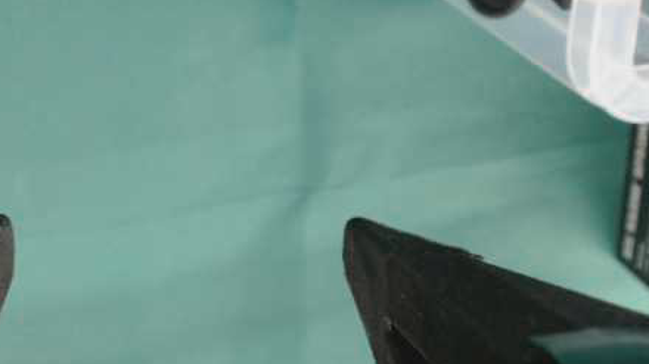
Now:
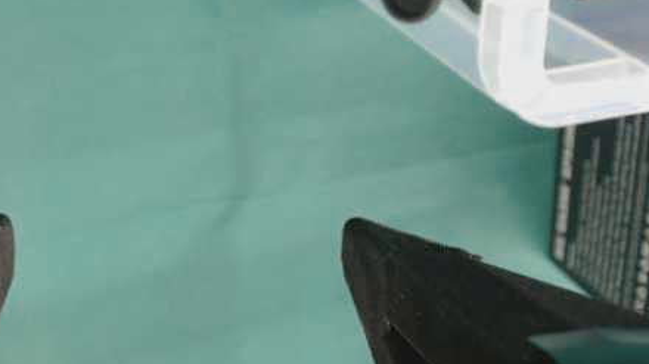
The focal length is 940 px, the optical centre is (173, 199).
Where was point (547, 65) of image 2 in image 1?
[636, 62]
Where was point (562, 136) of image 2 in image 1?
[634, 135]
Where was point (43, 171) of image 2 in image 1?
[119, 160]
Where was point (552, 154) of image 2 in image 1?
[623, 153]
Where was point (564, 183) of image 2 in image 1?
[635, 183]
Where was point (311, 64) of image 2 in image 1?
[386, 59]
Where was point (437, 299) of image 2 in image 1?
on the gripper
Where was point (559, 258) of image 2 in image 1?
[628, 258]
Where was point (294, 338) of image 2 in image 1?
[358, 331]
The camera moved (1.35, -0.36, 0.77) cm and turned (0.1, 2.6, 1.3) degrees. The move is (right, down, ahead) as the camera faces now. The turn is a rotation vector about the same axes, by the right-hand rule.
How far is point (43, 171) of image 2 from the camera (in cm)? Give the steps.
In image 1: (119, 160)
Lens distortion: small
Without the rotation = (119, 160) rotated by (-0.1, -2.6, -1.3) degrees = (75, 163)
Parallax in x = 75 − 43 = 32 px
Pixels from centre = 75 − 173 = -98 px
Depth = (focal length × move right − pixels from centre × move ahead) / parallax = (940 × 1.35 − (-98) × 0.77) / 32 = (1269 − (-75.46)) / 32 = 1344.46 / 32 = 42.0 cm
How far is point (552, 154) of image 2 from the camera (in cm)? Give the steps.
In image 1: (623, 153)
Lens distortion: small
Without the rotation = (623, 153) rotated by (-0.1, -2.6, -1.3) degrees = (571, 146)
Parallax in x = 571 − 552 = 19 px
Pixels from centre = 571 − 173 = 398 px
Depth = (focal length × move right − pixels from centre × move ahead) / parallax = (940 × 1.35 − 398 × 0.77) / 19 = (1269 − 306.46) / 19 = 962.54 / 19 = 50.7 cm
